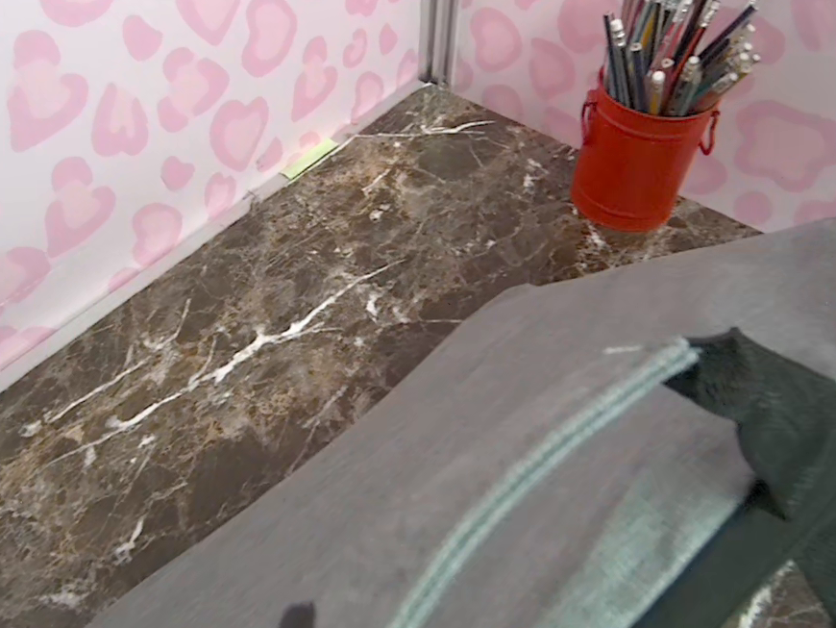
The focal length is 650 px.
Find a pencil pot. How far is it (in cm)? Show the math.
Location: (634, 161)
Edges: (628, 230), (650, 114)
Apparent size = √((650 − 628)² + (230 − 114)²) = 118 px
True size ≈ 10.6 cm
Depth = focal length × true size ÷ apparent size = 650 × 10.6 ÷ 118 = 58.4 cm
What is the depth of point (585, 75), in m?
0.70
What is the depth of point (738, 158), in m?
0.63
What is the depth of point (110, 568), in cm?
42.0
